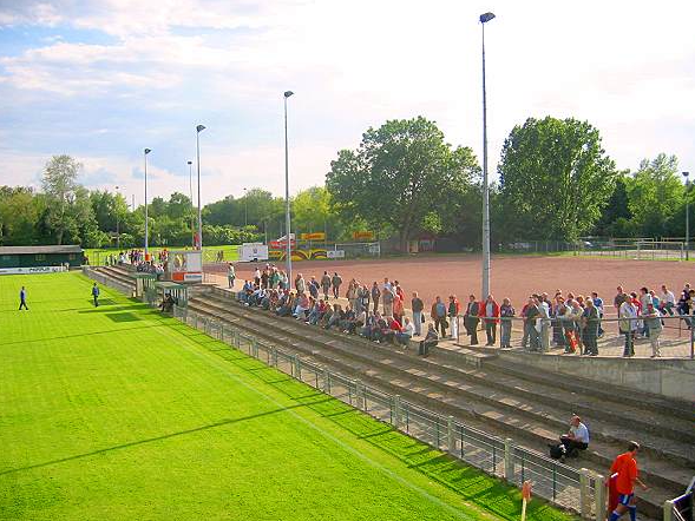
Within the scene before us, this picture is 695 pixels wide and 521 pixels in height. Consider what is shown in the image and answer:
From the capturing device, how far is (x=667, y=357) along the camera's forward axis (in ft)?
51.3

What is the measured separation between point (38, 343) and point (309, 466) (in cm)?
1964

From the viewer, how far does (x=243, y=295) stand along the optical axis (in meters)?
36.8

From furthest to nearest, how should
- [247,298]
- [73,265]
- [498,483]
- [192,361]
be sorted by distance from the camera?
[73,265] > [247,298] > [192,361] > [498,483]

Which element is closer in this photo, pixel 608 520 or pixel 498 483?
pixel 608 520

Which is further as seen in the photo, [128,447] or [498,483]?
[128,447]

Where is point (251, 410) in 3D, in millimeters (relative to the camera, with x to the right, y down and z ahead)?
(-2556, 4025, 17698)

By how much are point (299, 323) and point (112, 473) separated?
1639cm

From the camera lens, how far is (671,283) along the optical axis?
39.0 metres

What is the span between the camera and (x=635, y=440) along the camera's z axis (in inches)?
526

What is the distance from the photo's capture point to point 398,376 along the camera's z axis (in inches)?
794

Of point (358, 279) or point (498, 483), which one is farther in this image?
point (358, 279)

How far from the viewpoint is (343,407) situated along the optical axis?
58.6 ft

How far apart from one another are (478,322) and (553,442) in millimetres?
7216

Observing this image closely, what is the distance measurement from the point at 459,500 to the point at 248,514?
3.74 metres

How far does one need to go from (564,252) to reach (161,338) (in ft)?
192

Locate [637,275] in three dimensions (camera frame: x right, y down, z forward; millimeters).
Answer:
(19885, 1012, 45324)

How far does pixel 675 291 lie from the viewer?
3492 centimetres

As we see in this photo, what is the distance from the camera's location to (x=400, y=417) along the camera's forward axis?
1601 centimetres

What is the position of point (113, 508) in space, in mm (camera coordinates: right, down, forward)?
(-4183, 4448, 11847)

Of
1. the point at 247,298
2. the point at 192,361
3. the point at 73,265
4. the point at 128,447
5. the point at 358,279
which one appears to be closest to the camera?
the point at 128,447

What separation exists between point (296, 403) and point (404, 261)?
5292 cm

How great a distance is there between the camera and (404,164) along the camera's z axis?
79640 mm
